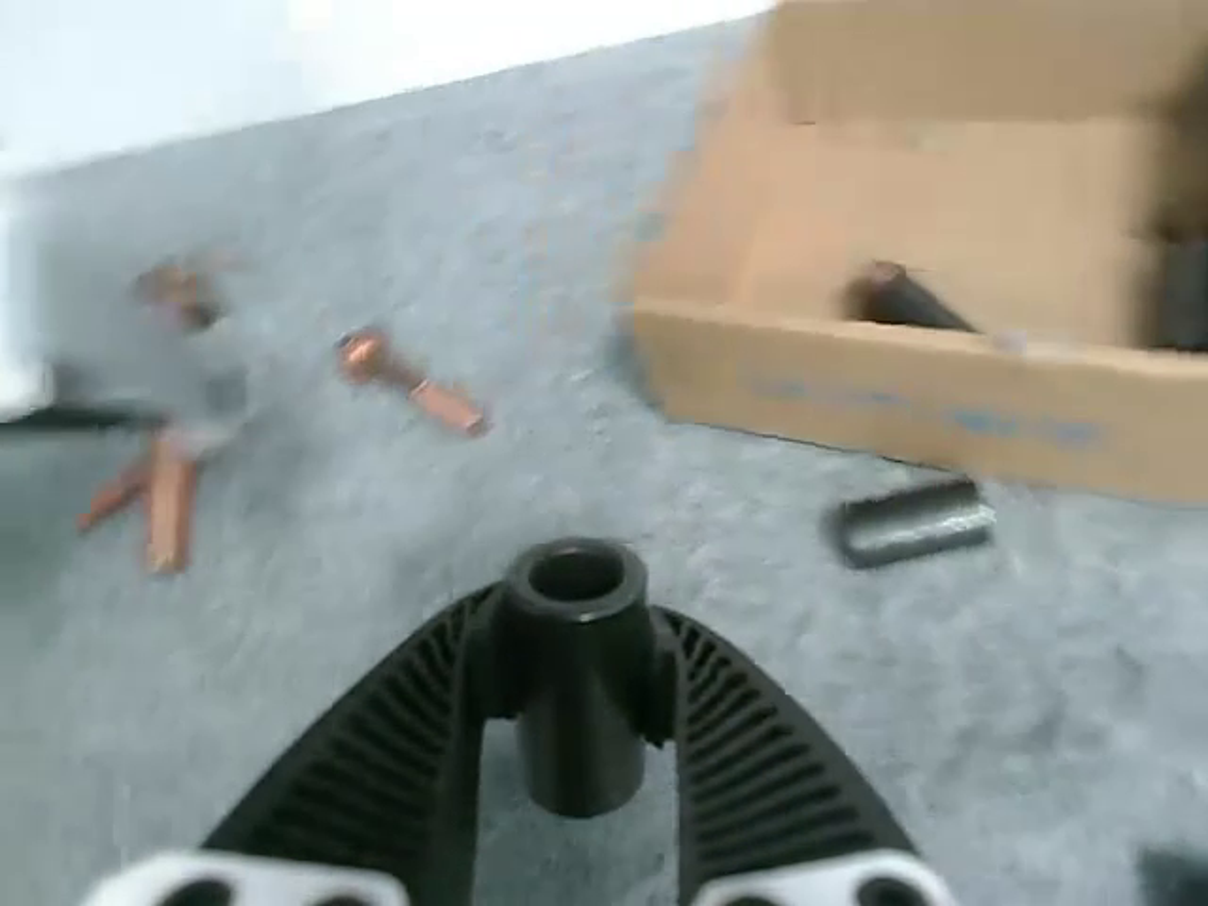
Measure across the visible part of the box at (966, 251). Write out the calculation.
Actual size ≈ 15.5 cm
Edge pixels: (640, 251), (1159, 251)
Apparent size = 1159 - 640 = 519 px
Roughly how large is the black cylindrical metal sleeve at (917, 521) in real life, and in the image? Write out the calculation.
Actual size ≈ 3.8 cm
Edge pixels: (837, 539), (989, 507)
Apparent size = √((989 - 837)² + (539 - 507)²) = 155 px
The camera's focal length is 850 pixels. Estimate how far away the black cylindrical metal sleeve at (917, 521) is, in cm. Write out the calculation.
Distance = focal length × actual size / apparent size = 850 × 3.8 / 155 = 20.8 cm
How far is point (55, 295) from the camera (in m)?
0.144
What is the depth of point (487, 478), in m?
0.291
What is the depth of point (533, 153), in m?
0.398
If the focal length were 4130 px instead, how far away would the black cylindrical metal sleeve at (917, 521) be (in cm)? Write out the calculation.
Distance = focal length × actual size / apparent size = 4130 × 3.8 / 155 = 101.3 cm
